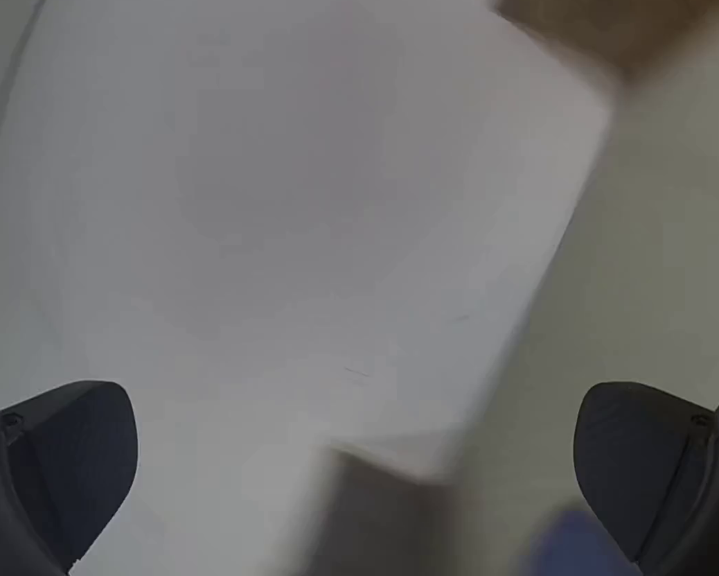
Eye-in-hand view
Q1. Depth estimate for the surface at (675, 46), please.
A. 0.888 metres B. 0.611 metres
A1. B

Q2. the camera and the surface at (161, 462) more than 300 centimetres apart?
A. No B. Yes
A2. A

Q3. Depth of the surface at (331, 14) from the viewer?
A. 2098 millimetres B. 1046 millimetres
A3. B

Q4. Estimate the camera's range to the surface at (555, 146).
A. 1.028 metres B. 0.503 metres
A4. A

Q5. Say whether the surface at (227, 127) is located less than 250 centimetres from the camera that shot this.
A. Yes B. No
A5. A

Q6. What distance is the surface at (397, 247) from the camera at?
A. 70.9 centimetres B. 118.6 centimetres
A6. B

